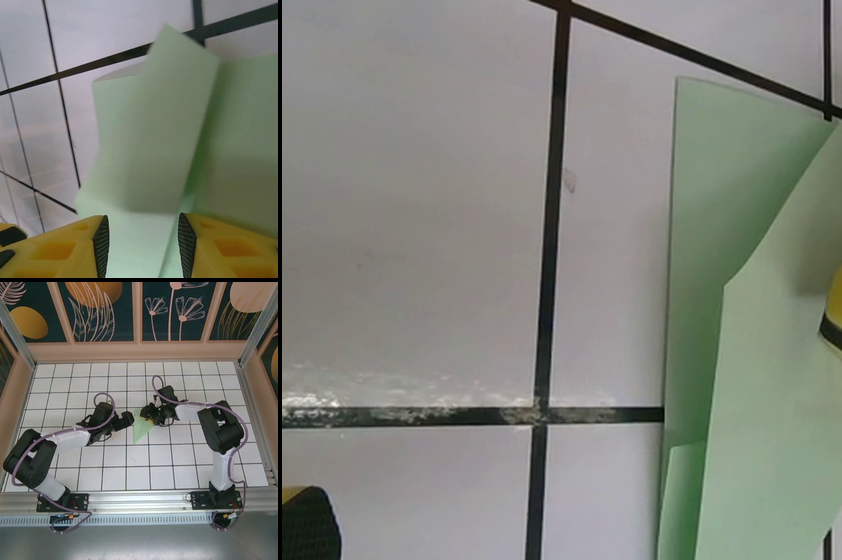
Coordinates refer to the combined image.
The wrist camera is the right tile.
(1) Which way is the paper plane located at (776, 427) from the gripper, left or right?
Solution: right
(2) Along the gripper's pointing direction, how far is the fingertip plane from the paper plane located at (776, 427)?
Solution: around 3.2 inches
